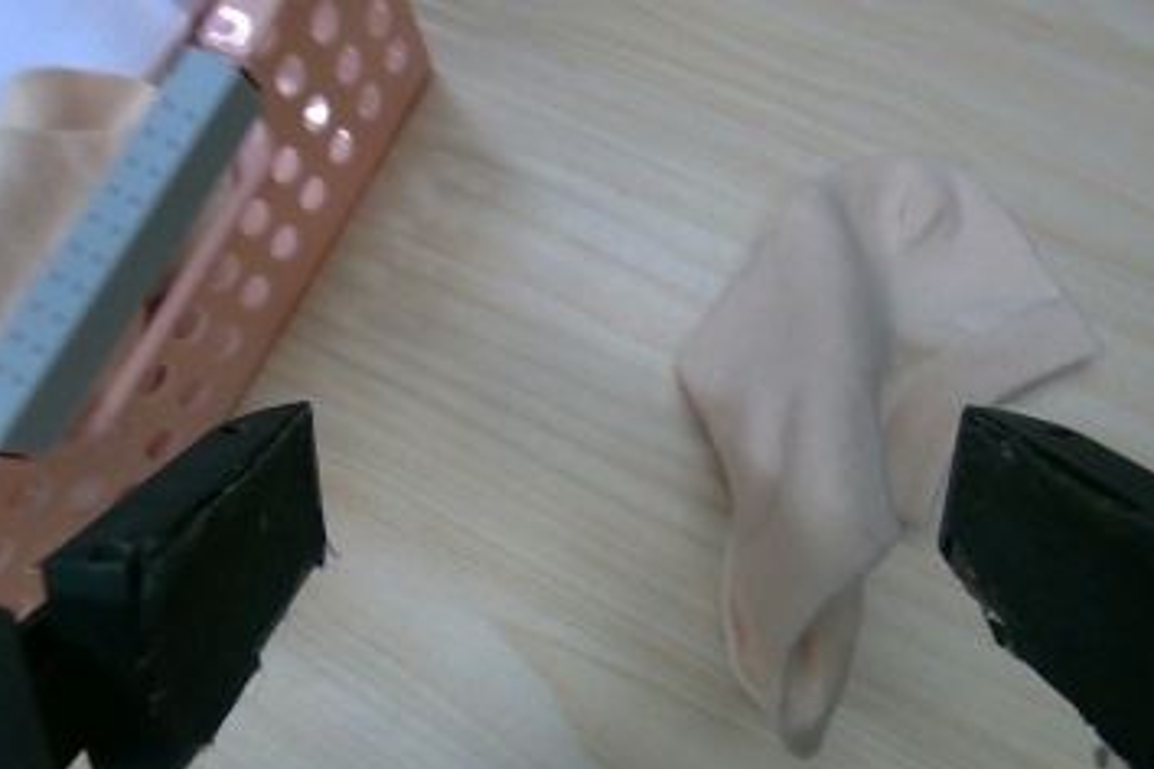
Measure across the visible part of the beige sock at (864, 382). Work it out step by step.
Actual span: about 12.3 cm
Edge pixels: (724, 583), (990, 204)
Span in pixels = sqrt((990 - 724)^2 + (583 - 204)^2) = 463 px
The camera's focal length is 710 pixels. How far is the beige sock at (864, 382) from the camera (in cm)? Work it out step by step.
Depth = focal length * actual span / span in pixels = 710 * 12.3 / 463 = 18.9 cm
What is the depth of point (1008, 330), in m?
0.183
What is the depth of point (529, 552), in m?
0.184
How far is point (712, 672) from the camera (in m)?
0.175
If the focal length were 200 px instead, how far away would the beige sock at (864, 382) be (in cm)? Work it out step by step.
Depth = focal length * actual span / span in pixels = 200 * 12.3 / 463 = 5.3 cm
